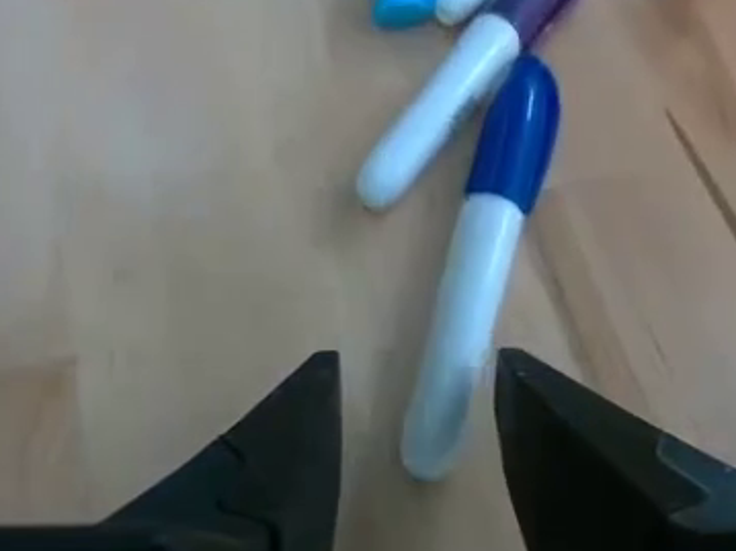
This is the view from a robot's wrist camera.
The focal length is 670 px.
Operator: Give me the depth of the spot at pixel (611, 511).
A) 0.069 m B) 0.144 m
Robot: A) 0.069 m
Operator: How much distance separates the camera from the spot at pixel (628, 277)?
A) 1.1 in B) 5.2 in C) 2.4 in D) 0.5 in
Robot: B) 5.2 in
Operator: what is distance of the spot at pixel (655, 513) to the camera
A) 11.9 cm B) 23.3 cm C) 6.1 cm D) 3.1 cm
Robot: C) 6.1 cm
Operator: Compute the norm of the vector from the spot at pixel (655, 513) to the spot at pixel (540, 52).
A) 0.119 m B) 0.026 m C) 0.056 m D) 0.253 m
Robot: A) 0.119 m
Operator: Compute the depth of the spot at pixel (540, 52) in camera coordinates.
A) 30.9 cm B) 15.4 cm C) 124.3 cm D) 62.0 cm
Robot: B) 15.4 cm
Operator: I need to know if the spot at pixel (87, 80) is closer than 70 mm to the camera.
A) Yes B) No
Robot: B) No
